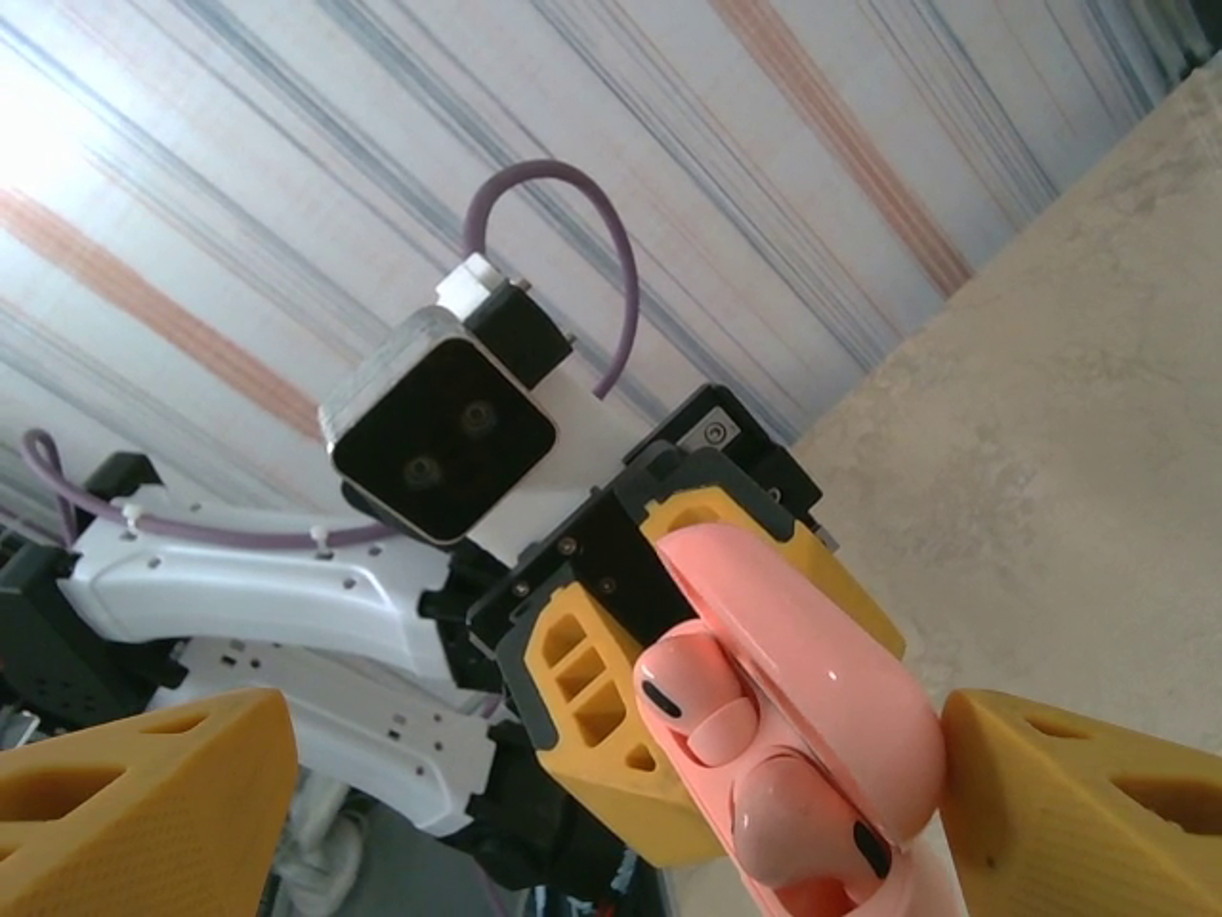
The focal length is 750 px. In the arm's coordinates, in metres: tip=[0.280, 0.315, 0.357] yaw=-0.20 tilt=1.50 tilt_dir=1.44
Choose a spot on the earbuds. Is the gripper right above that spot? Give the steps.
Earbuds: at (697, 709)
Where the gripper would land: (730, 807)
Offset right in the picture ~ 0.000 m
Offset up in the picture ~ 0.013 m
Picture right, in the arm's axes = (cos(yaw), sin(yaw)) = (cos(-0.20), sin(-0.20)) = (0.980, -0.199)
Picture up, in the arm's axes = (-sin(yaw), cos(yaw)) = (0.199, 0.980)
Move = offset right * picture right + offset up * picture up = 0.000 * (0.980, -0.199) + 0.013 * (0.199, 0.980) = (0.003, 0.013) m
Target = tip + move = (0.280, 0.315) + (0.003, 0.013) = (0.283, 0.328) m
Length of the move = sqrt(0.003**2 + 0.013**2) = 0.013 m
Lined up (within 0.02 m)? 0.013 < 0.02, so yes
